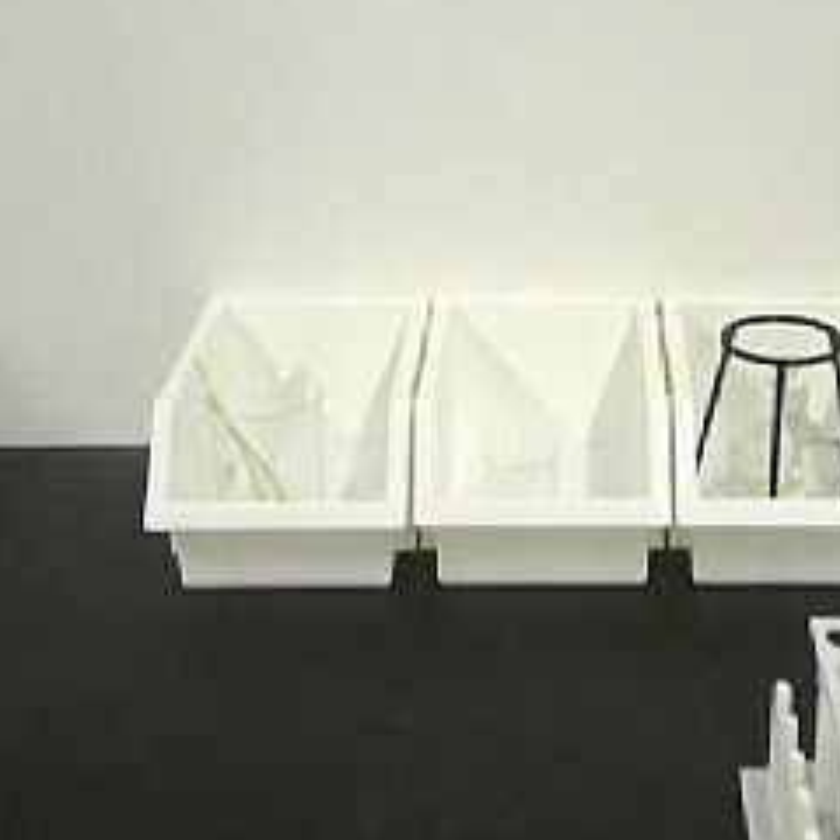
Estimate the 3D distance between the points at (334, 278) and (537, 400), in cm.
16.7
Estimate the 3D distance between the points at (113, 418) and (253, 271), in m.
0.154
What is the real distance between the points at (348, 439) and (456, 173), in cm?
20.4
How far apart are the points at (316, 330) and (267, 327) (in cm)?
3.5
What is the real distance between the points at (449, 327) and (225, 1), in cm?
25.9
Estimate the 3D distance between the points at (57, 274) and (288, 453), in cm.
20.8
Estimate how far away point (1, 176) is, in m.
1.178
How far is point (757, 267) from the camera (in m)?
1.197
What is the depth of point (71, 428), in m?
1.240
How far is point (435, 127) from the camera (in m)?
1.159
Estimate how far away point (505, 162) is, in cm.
117.5
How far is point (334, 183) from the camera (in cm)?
117.8
